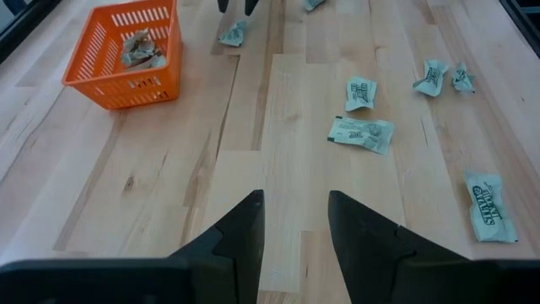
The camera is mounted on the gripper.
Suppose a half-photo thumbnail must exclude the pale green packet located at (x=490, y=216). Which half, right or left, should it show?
left
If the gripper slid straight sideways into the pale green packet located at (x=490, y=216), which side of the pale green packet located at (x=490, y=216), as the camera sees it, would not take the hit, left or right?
right
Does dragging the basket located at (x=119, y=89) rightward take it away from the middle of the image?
no
